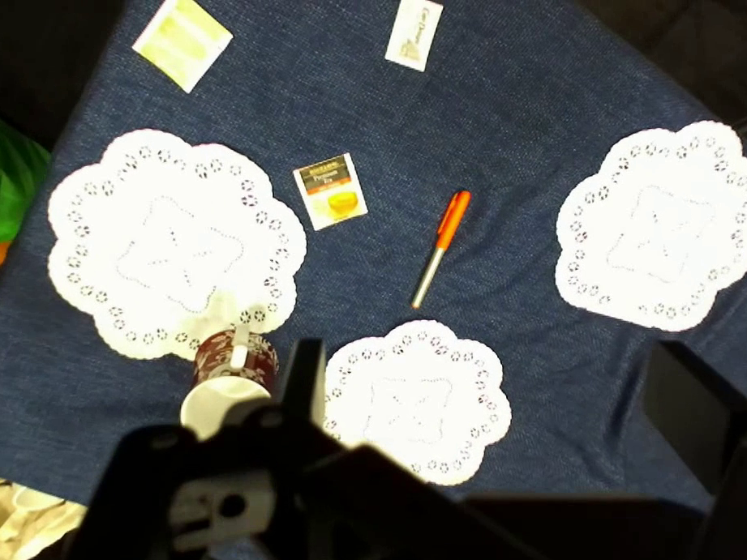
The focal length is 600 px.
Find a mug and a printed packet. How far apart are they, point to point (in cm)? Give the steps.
Mug: at (227, 380), depth ≈ 56.5 cm
Printed packet: at (331, 192), depth ≈ 58.7 cm
Difference in the image plane ≈ 20.7 cm
Depth difference = 58.7 − 56.5 = 2.2 cm
Straight-line distance = √(difference in the image plane² + depth difference²) = √(20.7² + 2.2²) = 20.8 cm
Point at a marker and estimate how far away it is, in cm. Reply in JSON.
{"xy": [439, 251], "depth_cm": 63.0}
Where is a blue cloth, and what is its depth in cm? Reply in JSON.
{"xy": [319, 90], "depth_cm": 54.6}
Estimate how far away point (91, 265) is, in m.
0.586
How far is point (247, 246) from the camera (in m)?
0.597
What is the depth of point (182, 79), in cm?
52.4
